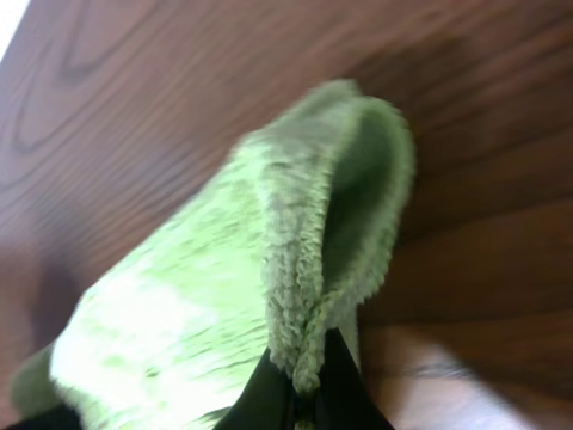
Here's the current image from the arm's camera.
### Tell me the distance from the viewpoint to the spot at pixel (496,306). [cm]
roughly 10 cm

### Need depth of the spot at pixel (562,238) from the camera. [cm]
roughly 9 cm

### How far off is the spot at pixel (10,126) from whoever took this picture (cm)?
roughly 36 cm

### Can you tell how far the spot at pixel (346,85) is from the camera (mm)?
roughly 124 mm

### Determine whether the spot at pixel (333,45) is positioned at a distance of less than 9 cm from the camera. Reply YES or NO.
NO

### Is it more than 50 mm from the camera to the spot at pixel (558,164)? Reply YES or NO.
YES

